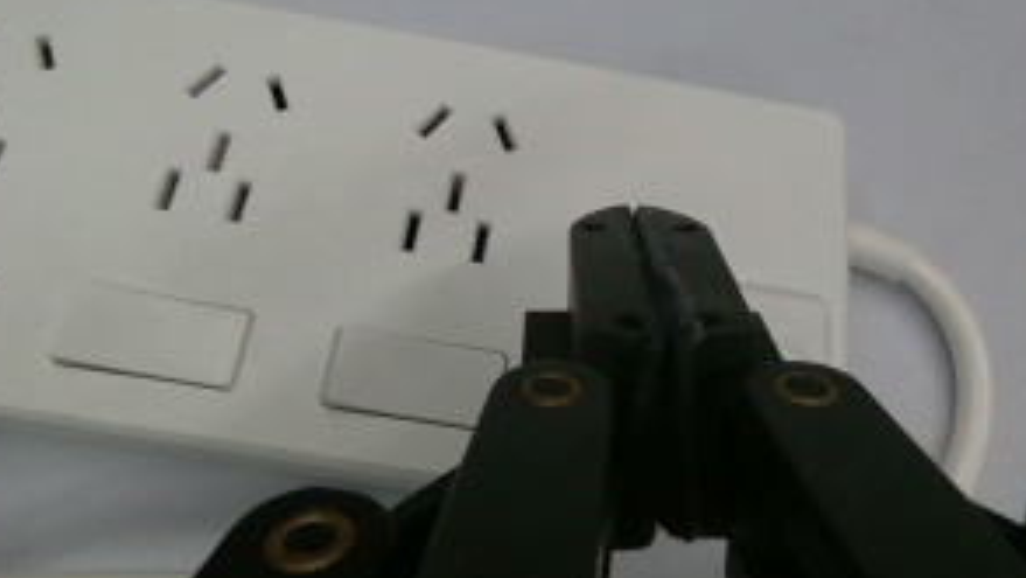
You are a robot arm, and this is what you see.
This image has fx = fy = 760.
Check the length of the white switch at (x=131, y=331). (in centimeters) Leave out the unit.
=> 3.0
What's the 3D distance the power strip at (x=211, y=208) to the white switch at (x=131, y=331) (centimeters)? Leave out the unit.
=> 2.5
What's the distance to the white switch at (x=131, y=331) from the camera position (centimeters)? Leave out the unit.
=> 12.5
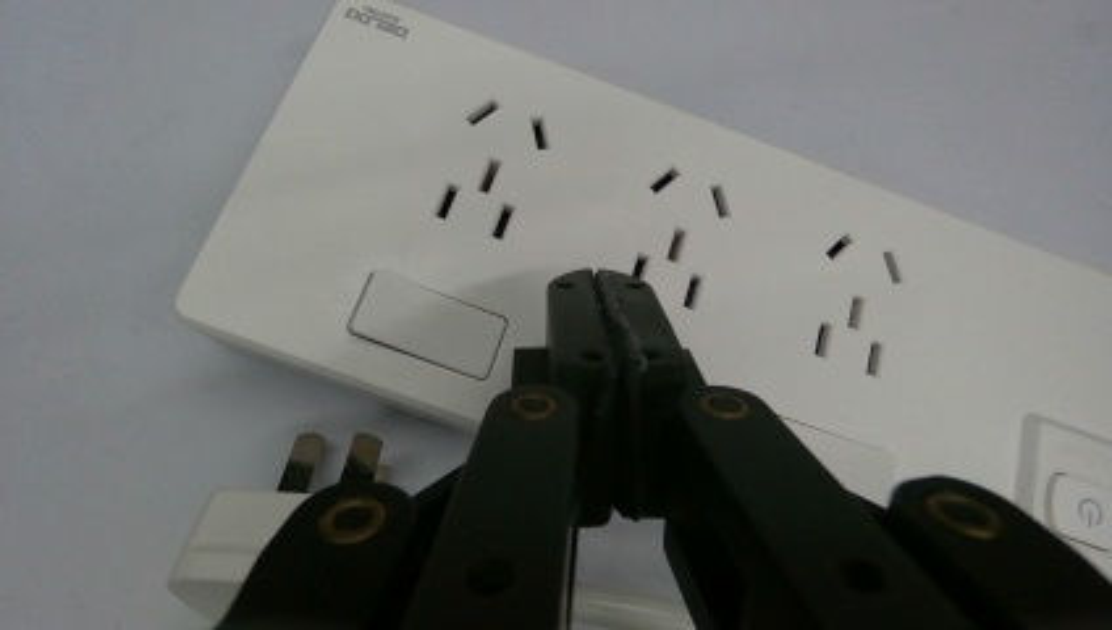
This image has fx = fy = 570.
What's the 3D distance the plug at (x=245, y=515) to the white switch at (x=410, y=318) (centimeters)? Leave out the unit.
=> 4.5
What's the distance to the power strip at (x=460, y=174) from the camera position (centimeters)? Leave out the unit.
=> 12.4
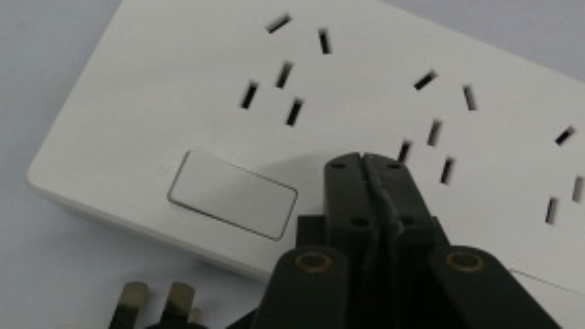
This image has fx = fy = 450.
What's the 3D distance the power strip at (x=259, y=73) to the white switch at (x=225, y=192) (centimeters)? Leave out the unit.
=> 3.4
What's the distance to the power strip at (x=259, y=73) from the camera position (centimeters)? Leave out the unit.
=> 12.1
